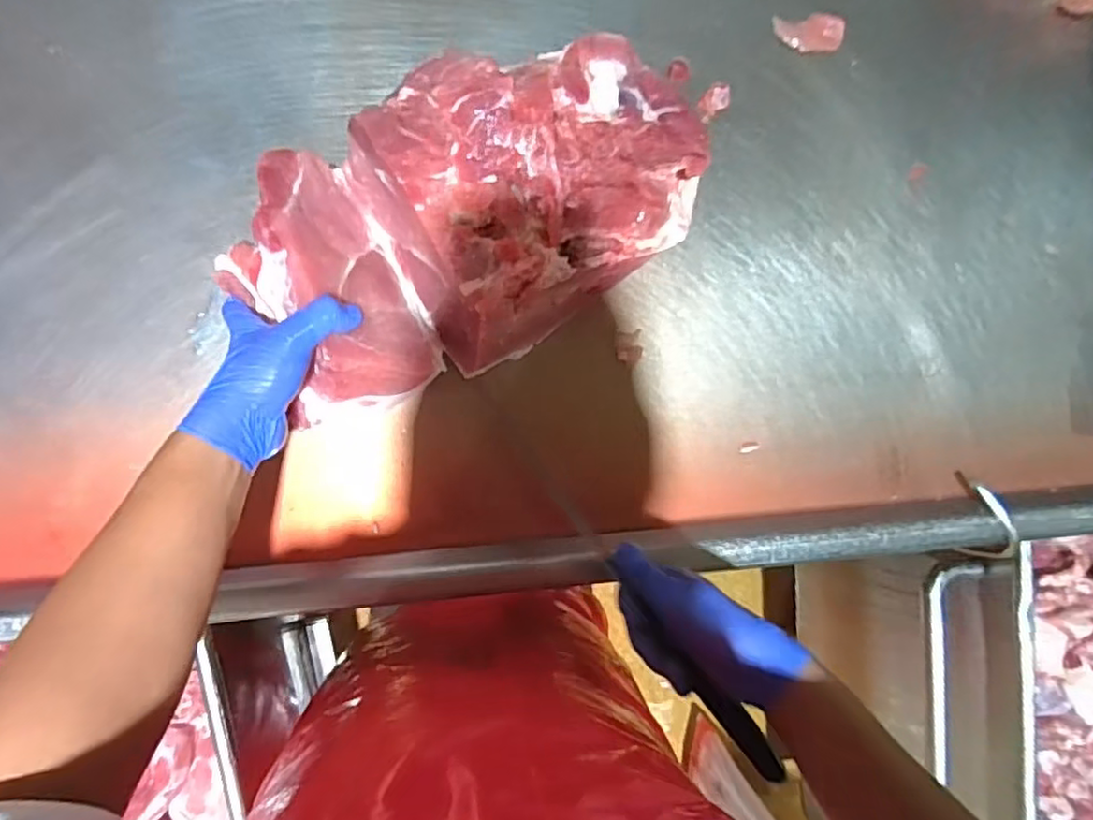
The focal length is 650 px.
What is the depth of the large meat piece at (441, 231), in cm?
47.6
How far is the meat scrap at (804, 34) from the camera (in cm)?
58.1
